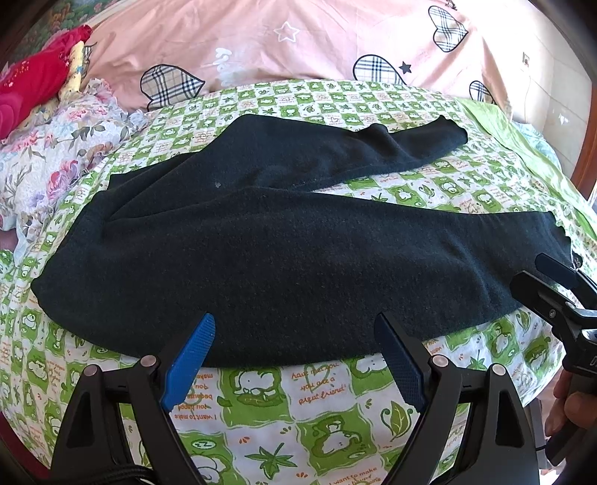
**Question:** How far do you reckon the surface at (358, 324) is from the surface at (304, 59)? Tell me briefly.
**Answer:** Looks like 23.2 in.

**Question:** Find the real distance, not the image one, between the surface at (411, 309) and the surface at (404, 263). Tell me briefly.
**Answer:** Around 1.6 in, point to point.

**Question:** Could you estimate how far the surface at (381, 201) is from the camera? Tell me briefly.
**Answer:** Approximately 9.3 in.

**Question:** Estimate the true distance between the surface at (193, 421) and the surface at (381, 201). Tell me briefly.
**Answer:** Estimated: 10.2 in.

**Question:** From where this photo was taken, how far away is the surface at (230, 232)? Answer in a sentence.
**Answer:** Its depth is about 7.6 in.

